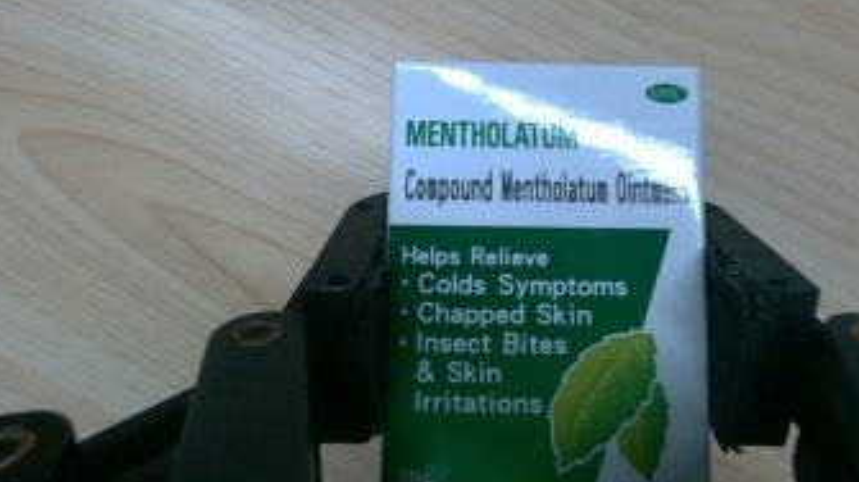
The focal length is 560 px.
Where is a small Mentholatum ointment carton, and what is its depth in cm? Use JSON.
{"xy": [547, 357], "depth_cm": 8.0}
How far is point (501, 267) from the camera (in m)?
0.081
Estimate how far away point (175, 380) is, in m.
0.132
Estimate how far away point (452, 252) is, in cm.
8.2
